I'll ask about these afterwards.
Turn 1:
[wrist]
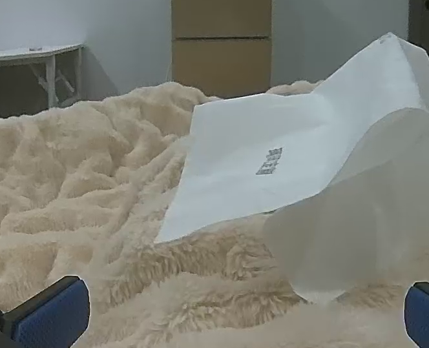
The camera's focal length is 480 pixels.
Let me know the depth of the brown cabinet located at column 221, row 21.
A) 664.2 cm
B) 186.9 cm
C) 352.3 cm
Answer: B) 186.9 cm
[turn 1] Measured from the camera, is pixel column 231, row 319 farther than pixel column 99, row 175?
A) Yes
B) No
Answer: B) No
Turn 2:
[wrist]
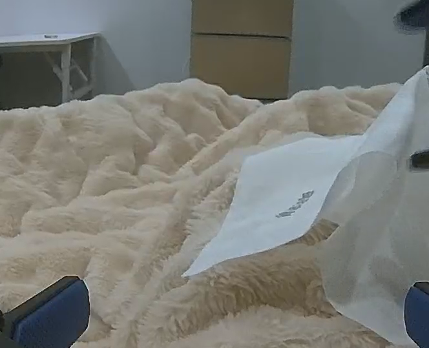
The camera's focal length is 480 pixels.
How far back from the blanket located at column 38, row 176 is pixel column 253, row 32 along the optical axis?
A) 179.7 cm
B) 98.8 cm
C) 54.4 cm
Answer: B) 98.8 cm
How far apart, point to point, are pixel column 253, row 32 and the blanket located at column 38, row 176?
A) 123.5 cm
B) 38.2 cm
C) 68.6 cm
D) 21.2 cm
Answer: A) 123.5 cm
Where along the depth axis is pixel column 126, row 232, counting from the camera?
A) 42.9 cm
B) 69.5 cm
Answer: B) 69.5 cm
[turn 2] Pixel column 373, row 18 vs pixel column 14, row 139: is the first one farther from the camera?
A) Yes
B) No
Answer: A) Yes
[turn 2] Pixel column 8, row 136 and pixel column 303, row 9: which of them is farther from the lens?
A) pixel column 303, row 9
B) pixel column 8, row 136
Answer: A) pixel column 303, row 9
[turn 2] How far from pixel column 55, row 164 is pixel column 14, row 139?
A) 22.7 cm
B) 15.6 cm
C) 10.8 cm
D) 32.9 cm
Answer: C) 10.8 cm
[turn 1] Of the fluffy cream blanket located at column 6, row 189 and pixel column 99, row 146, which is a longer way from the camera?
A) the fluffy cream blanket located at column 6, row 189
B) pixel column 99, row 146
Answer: B) pixel column 99, row 146
